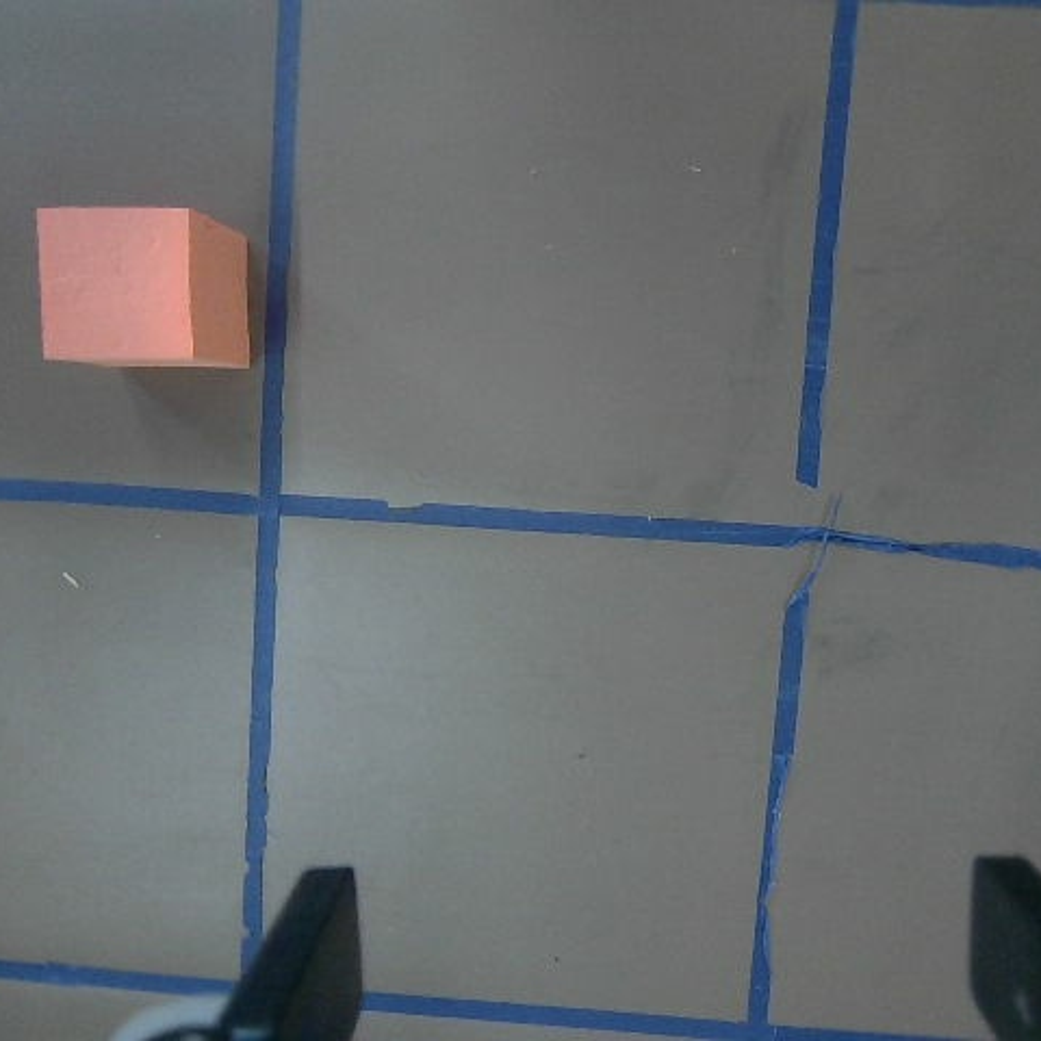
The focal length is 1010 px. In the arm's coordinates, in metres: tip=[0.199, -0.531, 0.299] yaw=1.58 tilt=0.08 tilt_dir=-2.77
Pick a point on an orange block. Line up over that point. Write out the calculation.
Orange block: pixel (142, 283)
Spot straight below the gripper: (635, 631)
Offset right in the picture ≈ -0.190 m
Offset up in the picture ≈ 0.149 m
Picture right, in the arm's axes = (cos(yaw), sin(yaw)) = (cos(1.58), sin(1.58)) = (-0.009, 1.000)
Picture up, in the arm's axes = (-sin(yaw), cos(yaw)) = (-1.000, -0.009)
Move = offset right * picture right + offset up * picture up = -0.190 * (-0.009, 1.000) + 0.149 * (-1.000, -0.009) = (-0.147, -0.191) m
Target = tip + move = (0.199, -0.531) + (-0.147, -0.191) = (0.052, -0.722) m
Distance to move = sqrt((-0.147)^2 + (-0.191)^2) = 0.241 m
Already lined up (within 0.02 m)? 0.241 >= 0.02, so no
